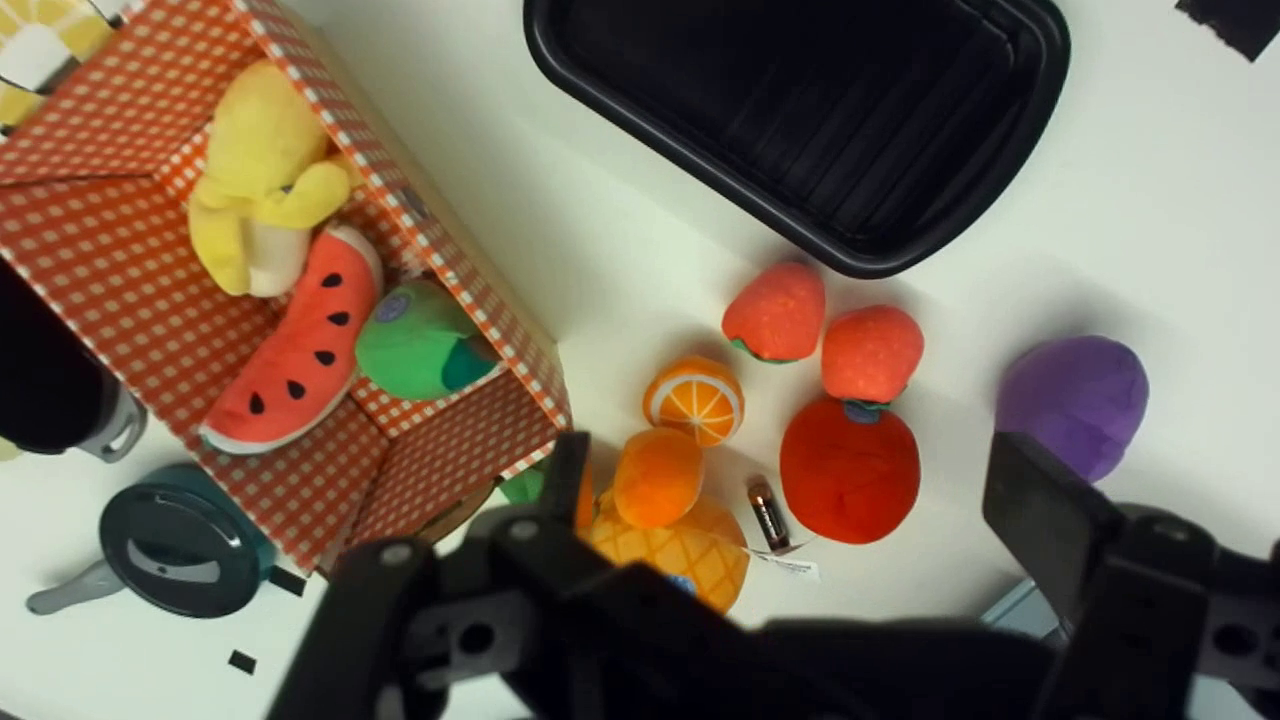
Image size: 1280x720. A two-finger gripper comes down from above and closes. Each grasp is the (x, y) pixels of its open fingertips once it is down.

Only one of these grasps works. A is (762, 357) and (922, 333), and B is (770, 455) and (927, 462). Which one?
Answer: B

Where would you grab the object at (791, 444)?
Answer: [[769, 479], [916, 424]]

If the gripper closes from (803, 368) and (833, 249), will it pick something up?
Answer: No

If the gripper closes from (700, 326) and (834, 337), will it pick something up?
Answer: No

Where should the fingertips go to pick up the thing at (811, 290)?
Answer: [[703, 320], [843, 289]]

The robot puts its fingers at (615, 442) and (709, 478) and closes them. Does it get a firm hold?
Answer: Yes

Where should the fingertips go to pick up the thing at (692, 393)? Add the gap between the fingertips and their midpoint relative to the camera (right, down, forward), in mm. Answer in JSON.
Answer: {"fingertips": [[638, 415], [710, 493]], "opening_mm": 63, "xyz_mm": [18, 52, 410]}

